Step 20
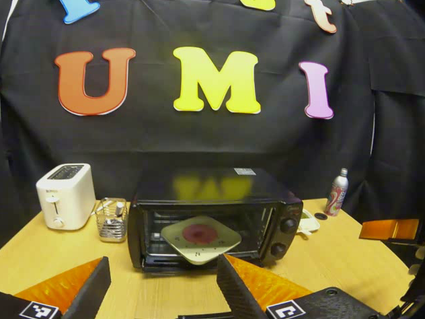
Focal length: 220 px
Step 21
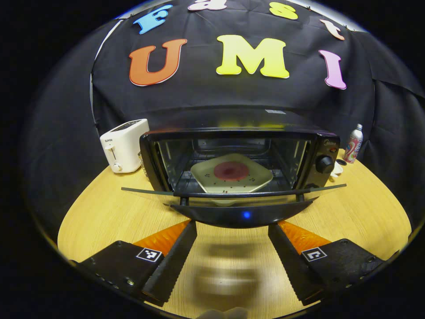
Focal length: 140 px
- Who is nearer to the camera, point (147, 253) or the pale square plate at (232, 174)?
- point (147, 253)
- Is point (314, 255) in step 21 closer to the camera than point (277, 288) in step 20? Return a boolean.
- true
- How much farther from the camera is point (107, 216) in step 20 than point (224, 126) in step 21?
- 30.4 centimetres
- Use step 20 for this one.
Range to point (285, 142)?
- 83.2 centimetres
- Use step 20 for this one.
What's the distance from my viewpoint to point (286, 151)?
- 83.9 centimetres
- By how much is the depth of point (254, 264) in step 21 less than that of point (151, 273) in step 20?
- 21.1 centimetres
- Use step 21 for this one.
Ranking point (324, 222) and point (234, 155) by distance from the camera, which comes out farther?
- point (234, 155)
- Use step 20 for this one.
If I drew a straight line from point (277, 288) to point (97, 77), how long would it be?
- 82.3 centimetres
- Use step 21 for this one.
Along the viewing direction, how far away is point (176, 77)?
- 51.5 centimetres
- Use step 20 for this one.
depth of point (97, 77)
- 64.6 centimetres
